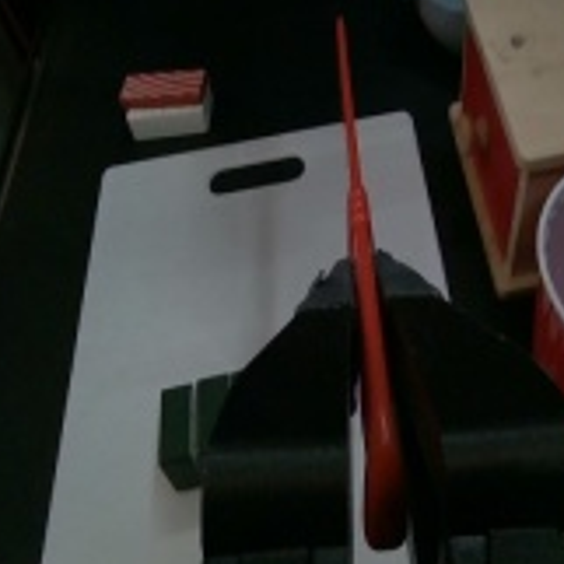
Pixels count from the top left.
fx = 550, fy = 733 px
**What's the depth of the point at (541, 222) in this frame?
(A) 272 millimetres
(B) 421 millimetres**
A

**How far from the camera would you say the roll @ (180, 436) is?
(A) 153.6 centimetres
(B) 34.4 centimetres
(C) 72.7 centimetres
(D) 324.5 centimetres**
B

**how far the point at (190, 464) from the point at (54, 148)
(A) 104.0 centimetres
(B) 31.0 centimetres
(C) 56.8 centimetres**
B

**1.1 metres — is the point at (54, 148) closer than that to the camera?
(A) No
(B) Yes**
B

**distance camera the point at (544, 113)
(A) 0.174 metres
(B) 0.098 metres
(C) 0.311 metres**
C

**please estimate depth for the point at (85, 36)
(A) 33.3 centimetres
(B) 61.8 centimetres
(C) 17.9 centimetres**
B

